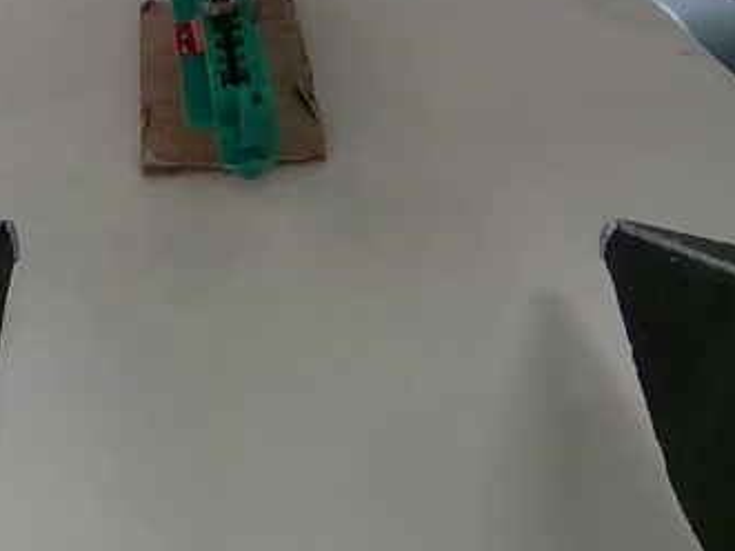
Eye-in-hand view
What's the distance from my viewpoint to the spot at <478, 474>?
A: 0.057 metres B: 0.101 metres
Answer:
B
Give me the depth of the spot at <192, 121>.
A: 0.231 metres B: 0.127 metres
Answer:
B
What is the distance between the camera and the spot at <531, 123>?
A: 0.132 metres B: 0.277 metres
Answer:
A
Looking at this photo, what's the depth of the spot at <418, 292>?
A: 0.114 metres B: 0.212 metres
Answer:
A
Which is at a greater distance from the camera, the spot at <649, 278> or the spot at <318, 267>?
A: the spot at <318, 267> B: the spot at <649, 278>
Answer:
A
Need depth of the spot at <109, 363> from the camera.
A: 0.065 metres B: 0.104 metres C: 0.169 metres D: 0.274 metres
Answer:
B
